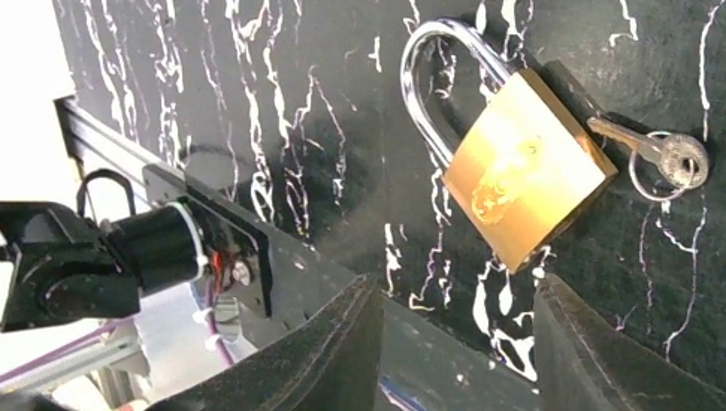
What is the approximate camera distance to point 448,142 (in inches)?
11.04

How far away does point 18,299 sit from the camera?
44.3 cm

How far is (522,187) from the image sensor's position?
23.0 cm

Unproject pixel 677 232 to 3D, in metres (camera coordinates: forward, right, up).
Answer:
(0.203, 0.105, -0.009)

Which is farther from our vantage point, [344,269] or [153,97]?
[153,97]

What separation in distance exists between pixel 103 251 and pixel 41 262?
39mm

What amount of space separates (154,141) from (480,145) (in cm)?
39.6

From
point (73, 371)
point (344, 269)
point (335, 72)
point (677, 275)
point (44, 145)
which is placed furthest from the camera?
point (73, 371)

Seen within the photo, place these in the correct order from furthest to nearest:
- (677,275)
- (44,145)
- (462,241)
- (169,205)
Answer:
(44,145) → (169,205) → (462,241) → (677,275)

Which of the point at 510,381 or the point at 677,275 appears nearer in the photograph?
the point at 677,275

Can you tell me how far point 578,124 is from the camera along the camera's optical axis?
8.77 inches

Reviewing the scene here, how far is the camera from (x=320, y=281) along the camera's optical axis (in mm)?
425

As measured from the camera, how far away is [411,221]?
0.32 meters

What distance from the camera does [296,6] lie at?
344mm

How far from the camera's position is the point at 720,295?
0.647 ft

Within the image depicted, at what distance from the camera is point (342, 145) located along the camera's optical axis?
1.147 feet

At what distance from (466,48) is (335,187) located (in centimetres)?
13.6

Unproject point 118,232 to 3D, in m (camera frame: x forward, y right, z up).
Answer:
(0.495, -0.172, -0.019)

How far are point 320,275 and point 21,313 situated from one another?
0.629ft

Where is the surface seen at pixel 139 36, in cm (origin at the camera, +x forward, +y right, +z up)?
(52.7, -16.8, 12.9)

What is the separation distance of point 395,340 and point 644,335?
0.550 feet

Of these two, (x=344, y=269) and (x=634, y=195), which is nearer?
(x=634, y=195)

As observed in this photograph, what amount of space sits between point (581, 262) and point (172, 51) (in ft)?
1.17
